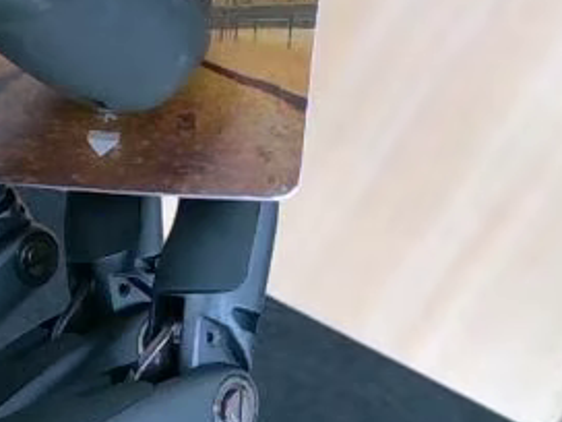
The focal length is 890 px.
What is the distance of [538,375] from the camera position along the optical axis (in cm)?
48.7

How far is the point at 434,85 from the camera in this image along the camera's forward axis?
1.278ft

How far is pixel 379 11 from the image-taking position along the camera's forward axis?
36.3 centimetres

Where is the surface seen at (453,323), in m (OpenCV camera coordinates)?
(0.081, 0.054, 0.445)

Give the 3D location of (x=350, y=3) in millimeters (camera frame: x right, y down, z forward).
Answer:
(26, -82, 355)

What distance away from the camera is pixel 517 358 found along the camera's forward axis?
18.68 inches

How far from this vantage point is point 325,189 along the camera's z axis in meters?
0.379

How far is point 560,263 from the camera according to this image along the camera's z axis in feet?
1.523

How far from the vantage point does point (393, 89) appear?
380mm

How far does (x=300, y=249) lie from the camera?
38.4 centimetres

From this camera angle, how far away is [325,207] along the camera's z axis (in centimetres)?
38.3

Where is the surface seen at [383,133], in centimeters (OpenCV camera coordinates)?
(4.2, -3.3, 38.5)
